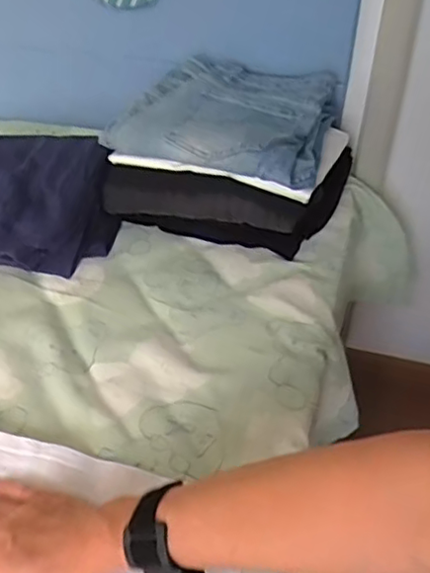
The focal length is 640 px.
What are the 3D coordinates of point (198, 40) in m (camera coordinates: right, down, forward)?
(-0.030, -0.433, 1.132)

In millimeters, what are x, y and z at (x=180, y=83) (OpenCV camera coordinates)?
(-51, -298, 939)

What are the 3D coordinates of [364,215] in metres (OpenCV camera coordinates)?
(0.246, -0.117, 1.056)

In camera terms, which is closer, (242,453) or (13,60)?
(242,453)

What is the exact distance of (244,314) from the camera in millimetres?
775

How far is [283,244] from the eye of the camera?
87.6cm

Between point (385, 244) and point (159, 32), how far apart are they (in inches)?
21.39

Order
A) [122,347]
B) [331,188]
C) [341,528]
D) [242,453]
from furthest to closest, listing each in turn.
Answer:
[331,188]
[122,347]
[242,453]
[341,528]

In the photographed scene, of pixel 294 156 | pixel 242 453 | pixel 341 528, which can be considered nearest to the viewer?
pixel 341 528

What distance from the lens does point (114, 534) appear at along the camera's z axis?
46.8cm

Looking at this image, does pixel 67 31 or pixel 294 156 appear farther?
pixel 67 31

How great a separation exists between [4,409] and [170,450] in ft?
0.597

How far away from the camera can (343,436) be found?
0.858 m

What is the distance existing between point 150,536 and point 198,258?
1.528 ft

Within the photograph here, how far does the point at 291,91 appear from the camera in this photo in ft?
3.035

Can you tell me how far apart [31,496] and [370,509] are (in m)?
0.318

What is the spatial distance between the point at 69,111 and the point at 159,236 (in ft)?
1.984

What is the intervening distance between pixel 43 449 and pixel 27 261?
0.939 feet

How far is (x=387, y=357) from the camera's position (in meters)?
1.453

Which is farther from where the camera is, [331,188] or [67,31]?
[67,31]

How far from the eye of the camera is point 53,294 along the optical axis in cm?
80.8

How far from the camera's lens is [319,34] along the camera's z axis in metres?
1.045

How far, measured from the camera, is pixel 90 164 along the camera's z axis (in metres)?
0.882
